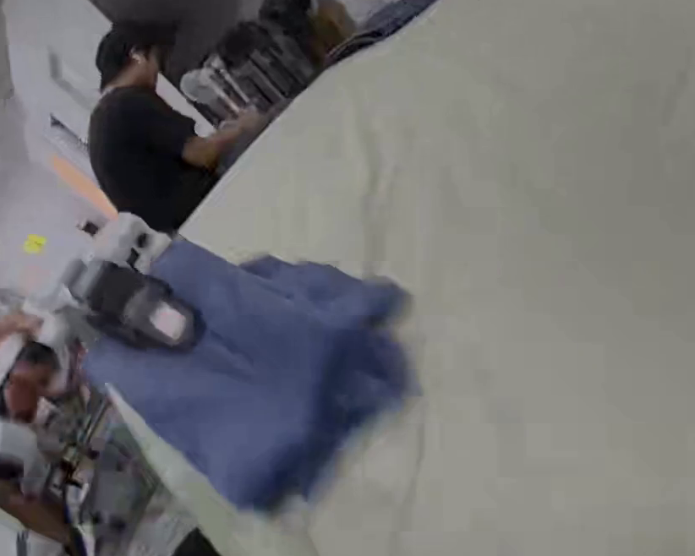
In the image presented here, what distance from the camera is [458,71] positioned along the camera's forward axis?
597 mm

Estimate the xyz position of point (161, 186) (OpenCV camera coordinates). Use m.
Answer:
(-0.588, -0.295, 1.466)

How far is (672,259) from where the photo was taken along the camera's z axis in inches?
8.30

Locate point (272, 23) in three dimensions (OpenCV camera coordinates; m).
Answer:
(-0.912, -2.607, 4.639)

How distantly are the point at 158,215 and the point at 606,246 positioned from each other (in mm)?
1488

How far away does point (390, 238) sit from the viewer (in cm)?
41.3

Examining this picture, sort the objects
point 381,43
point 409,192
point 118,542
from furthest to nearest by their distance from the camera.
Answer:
1. point 118,542
2. point 381,43
3. point 409,192

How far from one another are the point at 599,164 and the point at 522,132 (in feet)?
0.344

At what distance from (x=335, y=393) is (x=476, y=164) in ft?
0.748

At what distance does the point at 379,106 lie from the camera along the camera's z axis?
2.273ft

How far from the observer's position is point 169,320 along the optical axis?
0.342 m

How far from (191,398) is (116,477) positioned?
226.6cm

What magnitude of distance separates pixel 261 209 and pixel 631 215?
56.1cm

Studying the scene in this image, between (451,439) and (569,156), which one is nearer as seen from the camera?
(451,439)

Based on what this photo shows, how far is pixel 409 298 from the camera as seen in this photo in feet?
1.122

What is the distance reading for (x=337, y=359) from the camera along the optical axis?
309 mm

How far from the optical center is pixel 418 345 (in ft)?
1.002

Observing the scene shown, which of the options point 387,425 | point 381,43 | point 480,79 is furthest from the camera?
point 381,43

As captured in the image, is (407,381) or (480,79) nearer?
(407,381)

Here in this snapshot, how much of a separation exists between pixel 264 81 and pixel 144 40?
359.9 cm

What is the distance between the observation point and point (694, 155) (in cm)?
24.3

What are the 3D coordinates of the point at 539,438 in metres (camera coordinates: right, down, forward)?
(0.089, 0.075, 0.203)
